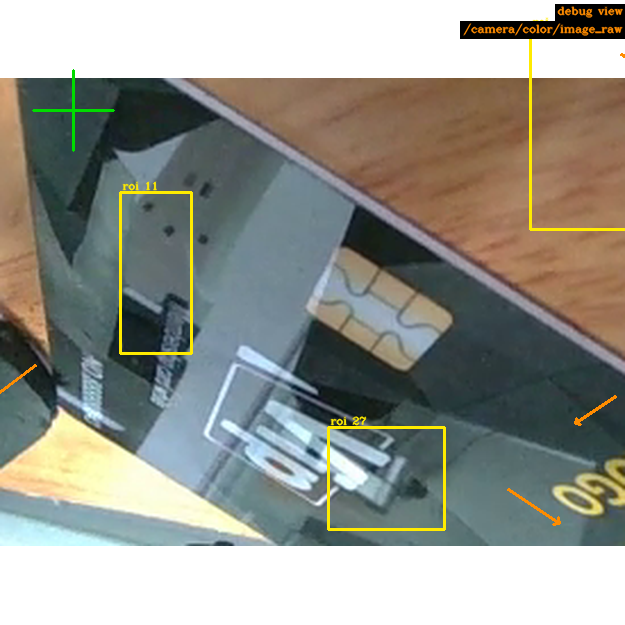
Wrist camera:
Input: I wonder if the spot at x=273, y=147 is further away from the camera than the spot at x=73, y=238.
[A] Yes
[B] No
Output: B
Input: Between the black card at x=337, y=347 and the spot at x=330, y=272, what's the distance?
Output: 10 mm
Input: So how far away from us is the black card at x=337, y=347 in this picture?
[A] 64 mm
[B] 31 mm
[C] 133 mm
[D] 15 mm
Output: A
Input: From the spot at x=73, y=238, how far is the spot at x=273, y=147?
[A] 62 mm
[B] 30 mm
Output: B
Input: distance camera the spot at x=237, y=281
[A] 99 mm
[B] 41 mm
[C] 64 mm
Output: C
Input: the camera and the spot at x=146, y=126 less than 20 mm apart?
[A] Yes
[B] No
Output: B
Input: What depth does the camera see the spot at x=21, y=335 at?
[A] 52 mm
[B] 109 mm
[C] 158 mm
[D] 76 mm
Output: B
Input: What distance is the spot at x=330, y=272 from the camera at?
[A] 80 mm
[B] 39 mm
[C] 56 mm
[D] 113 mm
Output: C
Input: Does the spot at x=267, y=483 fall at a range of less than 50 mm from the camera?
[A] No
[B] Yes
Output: A
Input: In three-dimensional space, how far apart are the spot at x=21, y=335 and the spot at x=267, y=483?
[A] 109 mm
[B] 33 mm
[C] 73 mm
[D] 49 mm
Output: B
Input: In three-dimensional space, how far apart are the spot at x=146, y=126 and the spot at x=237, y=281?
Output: 14 mm
